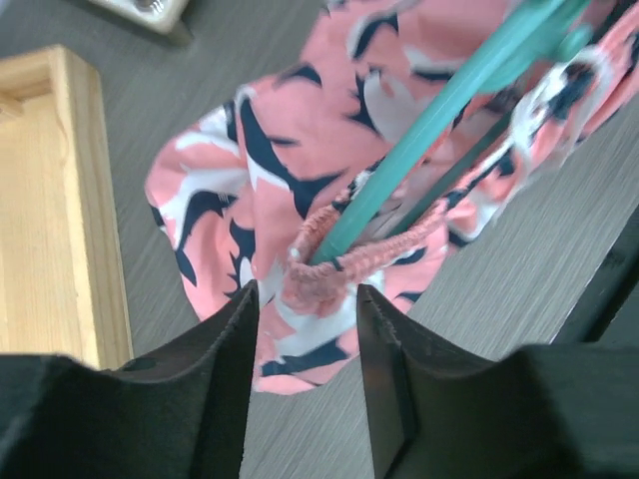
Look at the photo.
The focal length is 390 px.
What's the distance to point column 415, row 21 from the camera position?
about 12.7 inches
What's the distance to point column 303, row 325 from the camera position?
about 7.3 inches
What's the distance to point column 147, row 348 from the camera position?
about 15.7 inches
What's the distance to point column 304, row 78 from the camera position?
about 13.4 inches
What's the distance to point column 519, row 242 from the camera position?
about 14.1 inches
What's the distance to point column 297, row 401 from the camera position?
about 14.7 inches
